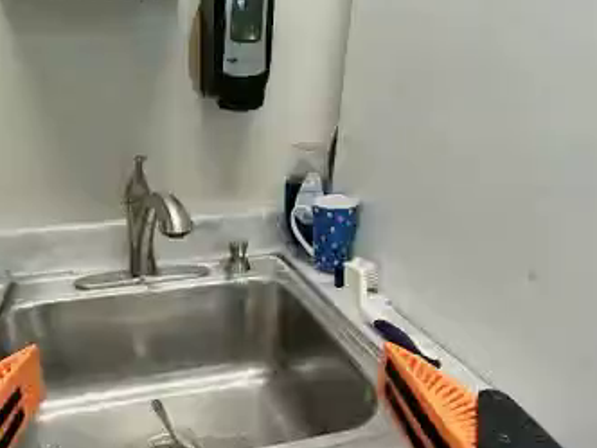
**Question:** Can you tell how far the faucet at [141, 220] is from the camera?
A) 41 inches B) 28 inches
**Answer:** B)

**Question:** please estimate depth for the sink at [175, 351]
A) 19 inches B) 32 inches C) 52 inches D) 12 inches
**Answer:** B)

**Question:** How far does the spot at [545, 112] sit from the spotted blue mug at [333, 232]?
A) 32 inches B) 16 inches
**Answer:** B)

**Question:** Where along the depth axis is the spot at [365, 301], counting from the camera?
A) 30 inches B) 64 inches
**Answer:** A)

